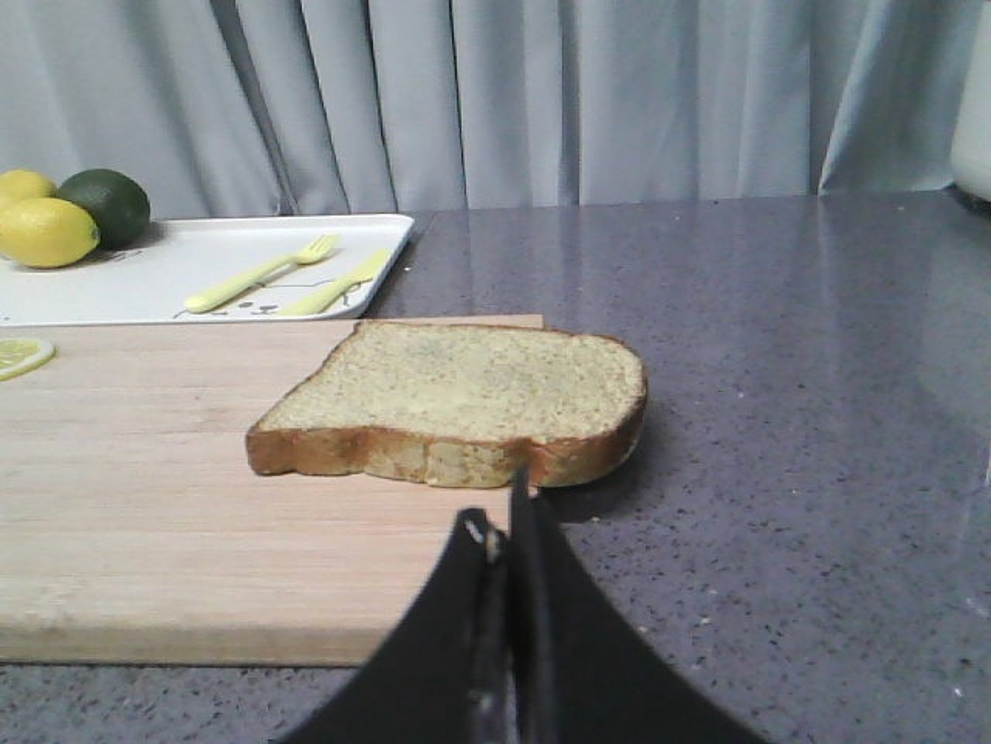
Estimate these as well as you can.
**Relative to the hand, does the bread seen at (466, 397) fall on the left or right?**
Left

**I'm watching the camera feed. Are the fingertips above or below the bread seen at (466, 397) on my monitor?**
Below

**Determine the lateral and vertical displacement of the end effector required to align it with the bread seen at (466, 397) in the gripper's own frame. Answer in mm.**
14 mm left, 50 mm down

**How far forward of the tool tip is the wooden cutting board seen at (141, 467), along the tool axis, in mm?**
164 mm

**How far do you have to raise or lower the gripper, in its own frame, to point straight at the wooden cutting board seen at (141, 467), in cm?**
7.5 cm down

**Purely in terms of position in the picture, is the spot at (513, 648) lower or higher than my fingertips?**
Lower

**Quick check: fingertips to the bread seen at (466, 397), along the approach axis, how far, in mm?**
176 mm

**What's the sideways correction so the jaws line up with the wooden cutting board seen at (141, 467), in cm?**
14.0 cm left

